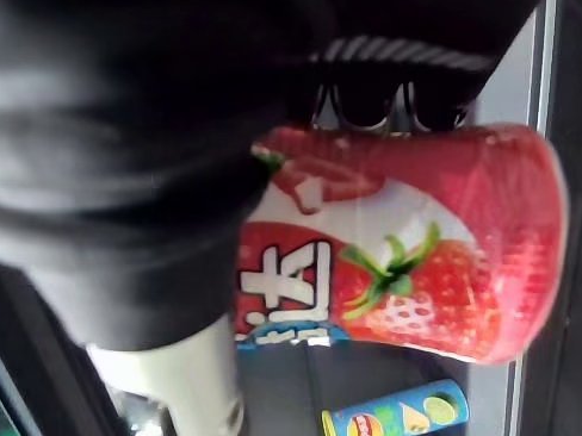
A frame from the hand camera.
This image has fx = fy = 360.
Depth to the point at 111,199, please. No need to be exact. about 2in
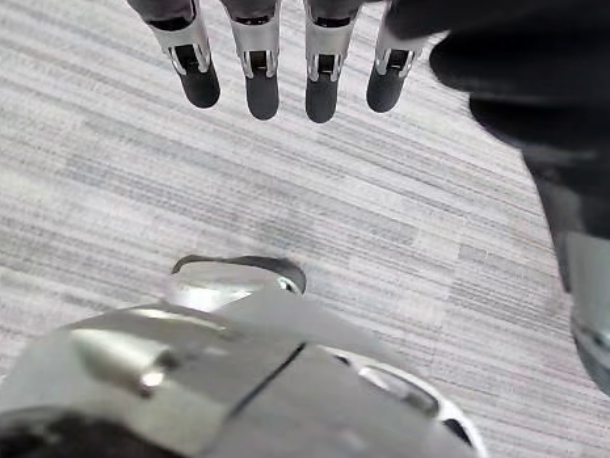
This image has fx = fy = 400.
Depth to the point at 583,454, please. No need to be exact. about 27in
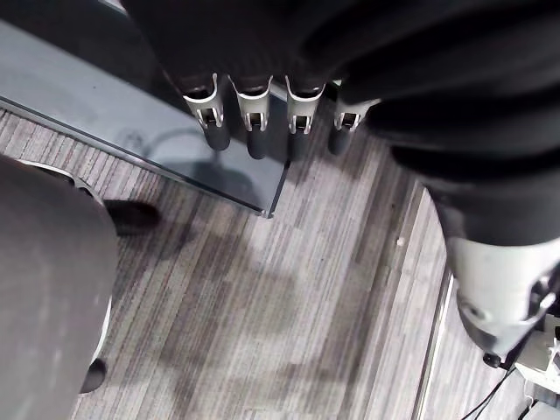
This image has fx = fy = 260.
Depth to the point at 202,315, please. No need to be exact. about 22in
